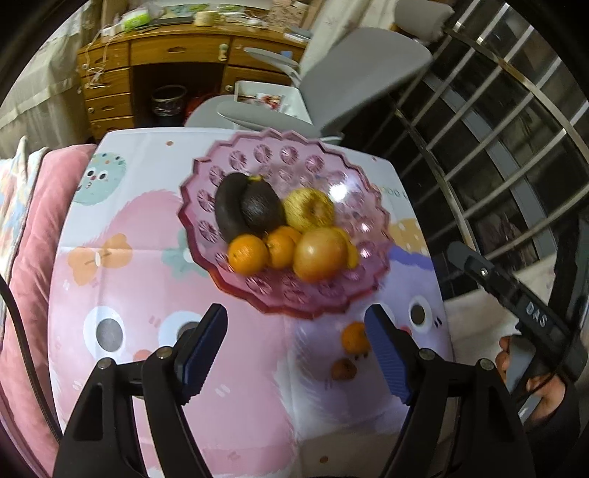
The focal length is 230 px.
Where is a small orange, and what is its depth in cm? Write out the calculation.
Pixel: (248, 254)
Edge pixels: (236, 237), (258, 272)
Size in pixels = sqrt((258 - 236)^2 + (272 - 237)^2) = 41 px
Real size: about 4.1 cm
Distance from the camera = focal length * real size / size in pixels = 230 * 4.1 / 41 = 23.0 cm
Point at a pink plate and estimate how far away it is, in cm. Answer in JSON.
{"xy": [291, 161], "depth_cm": 34.2}
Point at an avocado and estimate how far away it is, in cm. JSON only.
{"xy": [262, 211], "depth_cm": 26.6}
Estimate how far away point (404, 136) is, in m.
0.612
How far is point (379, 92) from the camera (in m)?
0.394
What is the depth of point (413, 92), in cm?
53.9
